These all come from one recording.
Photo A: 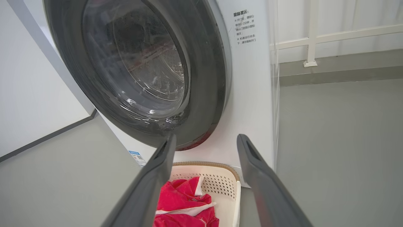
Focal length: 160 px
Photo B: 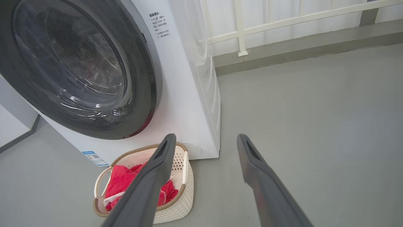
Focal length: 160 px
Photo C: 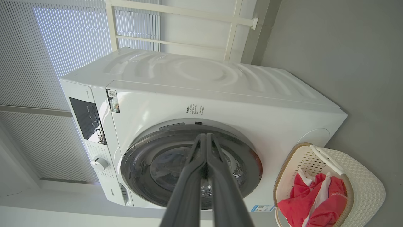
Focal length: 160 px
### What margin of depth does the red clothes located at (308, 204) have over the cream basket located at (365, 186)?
4.5 in

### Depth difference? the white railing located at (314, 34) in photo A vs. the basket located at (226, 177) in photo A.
16.2 in

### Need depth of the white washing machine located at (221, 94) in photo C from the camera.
17.0 in

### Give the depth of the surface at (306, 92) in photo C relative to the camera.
21.4 in

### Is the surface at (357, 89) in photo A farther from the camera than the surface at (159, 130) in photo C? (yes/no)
yes

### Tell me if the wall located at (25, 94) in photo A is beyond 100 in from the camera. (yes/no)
no

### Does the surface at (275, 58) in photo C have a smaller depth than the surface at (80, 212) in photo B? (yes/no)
no

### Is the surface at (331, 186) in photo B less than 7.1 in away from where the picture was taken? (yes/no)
no

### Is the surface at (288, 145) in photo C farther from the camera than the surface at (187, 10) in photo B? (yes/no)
yes

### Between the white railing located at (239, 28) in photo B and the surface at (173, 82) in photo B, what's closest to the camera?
the surface at (173, 82) in photo B

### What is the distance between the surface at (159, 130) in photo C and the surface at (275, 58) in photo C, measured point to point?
32.4 in

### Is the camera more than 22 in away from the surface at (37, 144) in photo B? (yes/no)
yes

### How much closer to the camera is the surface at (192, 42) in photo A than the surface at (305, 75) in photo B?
25.2 in

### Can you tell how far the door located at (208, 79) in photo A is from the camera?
11.1 in

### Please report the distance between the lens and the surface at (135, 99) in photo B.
16.4 in

